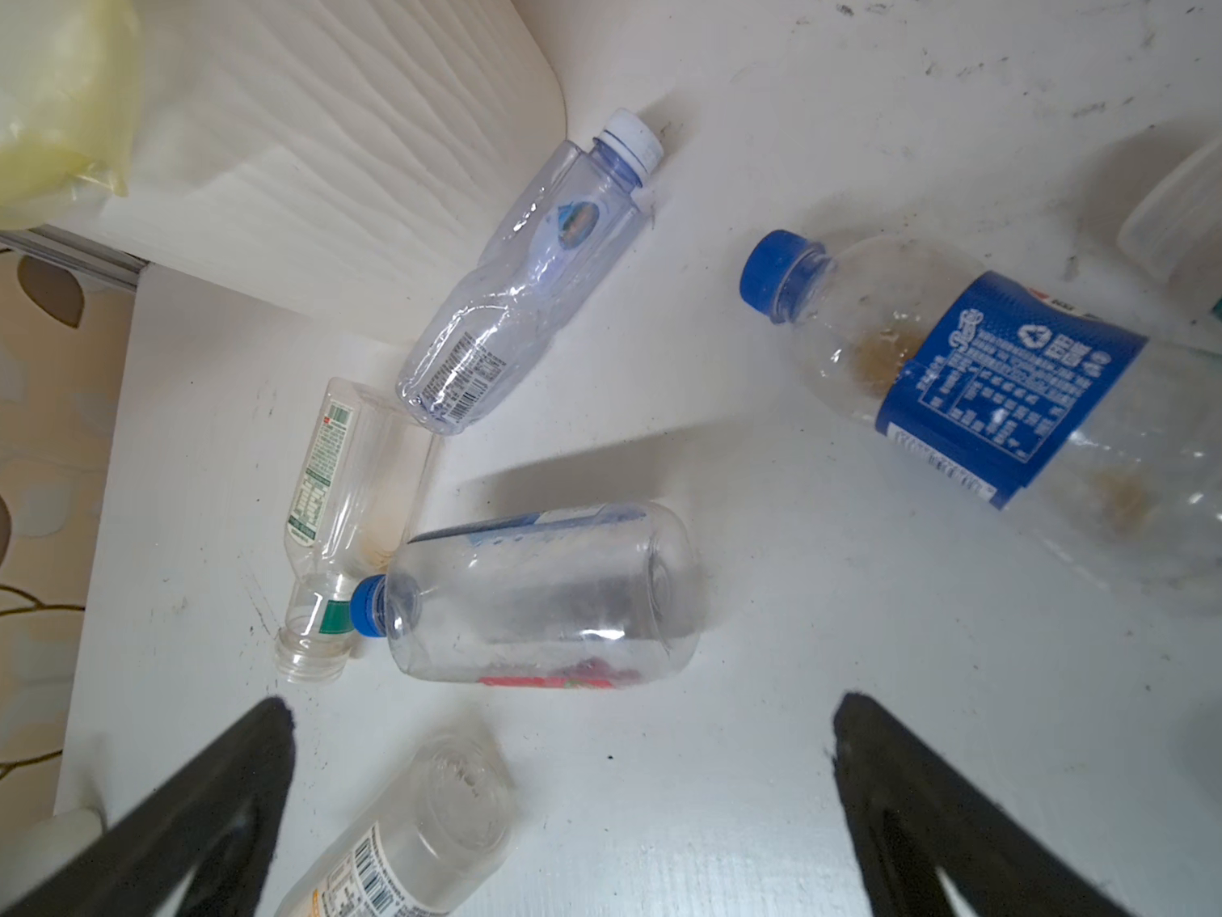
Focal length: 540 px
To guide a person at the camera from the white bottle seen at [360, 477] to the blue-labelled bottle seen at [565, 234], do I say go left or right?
right
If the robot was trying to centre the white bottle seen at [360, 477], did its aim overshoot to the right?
yes
